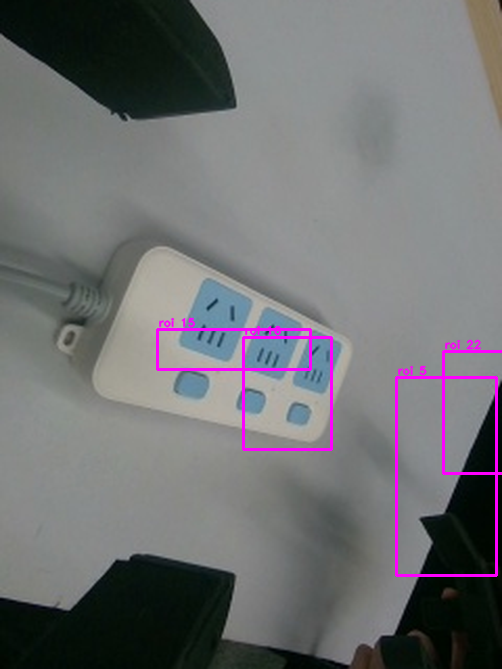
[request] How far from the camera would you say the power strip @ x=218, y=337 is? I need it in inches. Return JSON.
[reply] {"result_in": 8.9}
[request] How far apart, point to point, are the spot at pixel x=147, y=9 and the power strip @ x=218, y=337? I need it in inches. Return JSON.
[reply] {"result_in": 6.9}
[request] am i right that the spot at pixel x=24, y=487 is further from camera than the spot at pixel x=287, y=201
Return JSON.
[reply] {"result": false}
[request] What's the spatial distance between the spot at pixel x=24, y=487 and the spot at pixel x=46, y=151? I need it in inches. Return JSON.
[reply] {"result_in": 5.9}
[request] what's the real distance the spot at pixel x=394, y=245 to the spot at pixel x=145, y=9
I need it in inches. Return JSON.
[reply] {"result_in": 12.8}
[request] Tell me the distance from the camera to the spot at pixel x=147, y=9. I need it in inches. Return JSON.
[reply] {"result_in": 2.2}
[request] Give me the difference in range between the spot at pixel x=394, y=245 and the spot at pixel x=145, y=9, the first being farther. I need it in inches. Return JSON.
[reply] {"result_in": 11.7}
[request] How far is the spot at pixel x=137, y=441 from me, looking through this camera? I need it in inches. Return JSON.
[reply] {"result_in": 9.7}
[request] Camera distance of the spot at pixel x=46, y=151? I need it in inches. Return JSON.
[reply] {"result_in": 7.3}
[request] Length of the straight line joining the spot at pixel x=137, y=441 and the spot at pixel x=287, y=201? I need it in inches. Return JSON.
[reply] {"result_in": 6.5}
